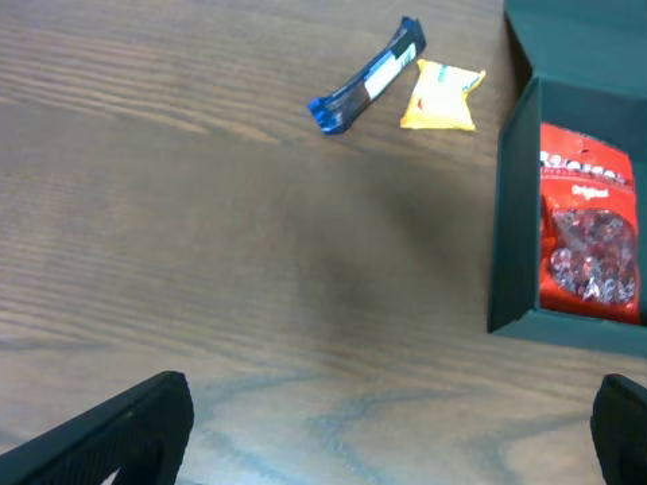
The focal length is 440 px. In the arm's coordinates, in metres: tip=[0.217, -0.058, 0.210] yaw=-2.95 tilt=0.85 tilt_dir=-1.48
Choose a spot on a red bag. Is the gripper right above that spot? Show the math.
Red bag: pixel (591, 280)
Going straight down, the gripper lands at: (348, 412)
Gap right in the picture ≈ 0.166 m
Gap up in the picture ≈ 0.088 m
Picture right, in the arm's axes = (cos(yaw), sin(yaw)) = (cos(-2.95), sin(-2.95)) = (-0.982, -0.190)
Picture up, in the arm's axes = (-sin(yaw), cos(yaw)) = (0.190, -0.982)
Move = gap right × picture right + gap up × picture up = 0.166 × (-0.982, -0.190) + 0.088 × (0.190, -0.982) = (-0.146, -0.118) m
New position = tip + move = (0.217, -0.058) + (-0.146, -0.118) = (0.071, -0.176) m
Distance to move = √((-0.146)² + (-0.118)²) = 0.188 m
Lined up (within 0.02 m)? 0.188 ≥ 0.02, so no
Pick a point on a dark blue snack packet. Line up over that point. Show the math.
Dark blue snack packet: pixel (336, 108)
Going straight down, the gripper lands at: (348, 412)
Gap right in the picture ≈ -0.021 m
Gap up in the picture ≈ 0.231 m
Picture right, in the arm's axes = (cos(yaw), sin(yaw)) = (cos(-2.95), sin(-2.95)) = (-0.982, -0.190)
Picture up, in the arm's axes = (-sin(yaw), cos(yaw)) = (0.190, -0.982)
Move = gap right × picture right + gap up × picture up = -0.021 × (-0.982, -0.190) + 0.231 × (0.190, -0.982) = (0.065, -0.223) m
New position = tip + move = (0.217, -0.058) + (0.065, -0.223) = (0.282, -0.281) m
Distance to move = √(0.065² + (-0.223)²) = 0.232 m
Lined up before the move (within 0.02 m)? 0.232 ≥ 0.02, so no
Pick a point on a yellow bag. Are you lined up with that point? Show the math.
Yellow bag: pixel (437, 109)
Going straight down, the gripper lands at: (348, 412)
Gap right in the picture ≈ 0.063 m
Gap up in the picture ≈ 0.239 m
Picture right, in the arm's axes = (cos(yaw), sin(yaw)) = (cos(-2.95), sin(-2.95)) = (-0.982, -0.190)
Picture up, in the arm's axes = (-sin(yaw), cos(yaw)) = (0.190, -0.982)
Move = gap right × picture right + gap up × picture up = 0.063 × (-0.982, -0.190) + 0.239 × (0.190, -0.982) = (-0.016, -0.247) m
New position = tip + move = (0.217, -0.058) + (-0.016, -0.247) = (0.201, -0.305) m
Distance to move = √((-0.016)² + (-0.247)²) = 0.248 m
Lined up (within 0.02 m)? 0.248 ≥ 0.02, so no
